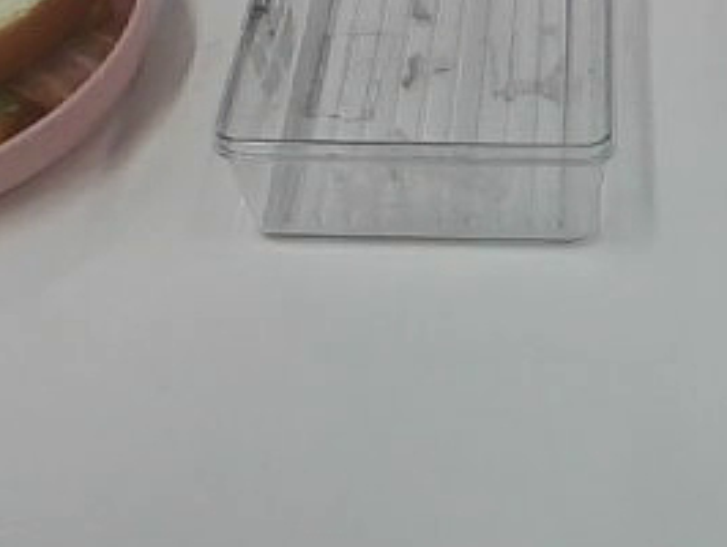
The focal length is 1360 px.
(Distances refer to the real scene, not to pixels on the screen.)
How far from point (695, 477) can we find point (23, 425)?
21.1 centimetres

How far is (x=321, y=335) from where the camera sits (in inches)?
17.96

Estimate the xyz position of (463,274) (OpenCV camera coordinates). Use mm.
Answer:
(34, 0, 467)

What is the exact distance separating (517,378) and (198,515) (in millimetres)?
108

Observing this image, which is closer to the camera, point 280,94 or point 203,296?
point 203,296

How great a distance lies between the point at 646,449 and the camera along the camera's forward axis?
0.41m

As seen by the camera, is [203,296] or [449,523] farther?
[203,296]

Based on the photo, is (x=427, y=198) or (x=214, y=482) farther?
(x=427, y=198)

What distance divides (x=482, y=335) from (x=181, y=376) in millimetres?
99

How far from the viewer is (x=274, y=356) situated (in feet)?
1.48

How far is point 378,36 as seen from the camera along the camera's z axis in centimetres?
55.4

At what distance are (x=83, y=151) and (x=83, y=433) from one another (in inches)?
5.10

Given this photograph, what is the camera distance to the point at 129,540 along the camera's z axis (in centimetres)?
41.1

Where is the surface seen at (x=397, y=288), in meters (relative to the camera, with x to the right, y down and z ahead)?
(0.012, 0.005, 0.466)

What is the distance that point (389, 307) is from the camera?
461 millimetres

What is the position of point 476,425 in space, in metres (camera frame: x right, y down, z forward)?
(0.035, 0.048, 0.425)

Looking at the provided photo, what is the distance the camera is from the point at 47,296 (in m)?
0.48

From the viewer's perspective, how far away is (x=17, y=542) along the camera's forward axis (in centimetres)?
41.5

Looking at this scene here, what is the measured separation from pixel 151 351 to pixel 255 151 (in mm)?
74

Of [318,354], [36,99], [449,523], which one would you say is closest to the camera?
[449,523]

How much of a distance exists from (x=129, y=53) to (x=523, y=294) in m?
0.18

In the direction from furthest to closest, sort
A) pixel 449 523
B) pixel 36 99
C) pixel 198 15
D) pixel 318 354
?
pixel 198 15 → pixel 36 99 → pixel 318 354 → pixel 449 523

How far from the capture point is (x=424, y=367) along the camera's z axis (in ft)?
1.45
